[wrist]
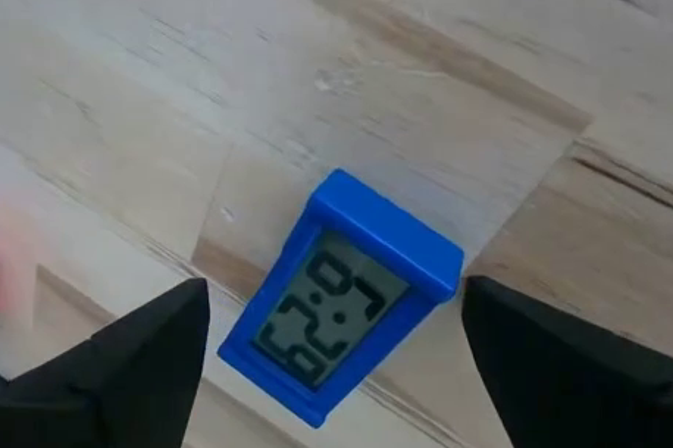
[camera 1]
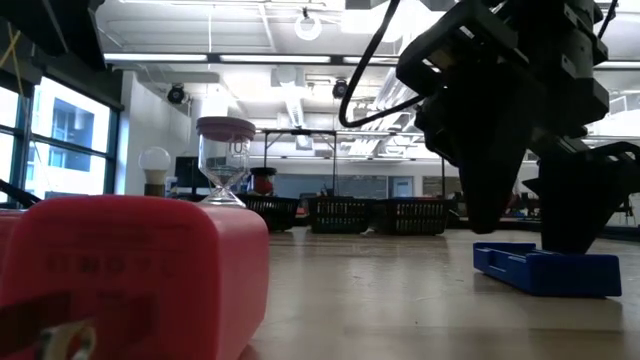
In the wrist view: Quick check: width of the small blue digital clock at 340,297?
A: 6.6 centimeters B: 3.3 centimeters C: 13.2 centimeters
B
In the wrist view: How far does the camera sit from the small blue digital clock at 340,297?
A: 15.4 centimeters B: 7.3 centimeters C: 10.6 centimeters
C
